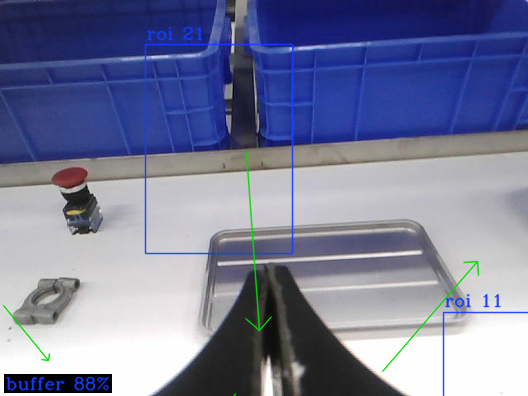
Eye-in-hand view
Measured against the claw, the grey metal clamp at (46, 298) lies left.
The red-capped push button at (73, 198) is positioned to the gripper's left.
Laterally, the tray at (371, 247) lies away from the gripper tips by 114 millimetres right.
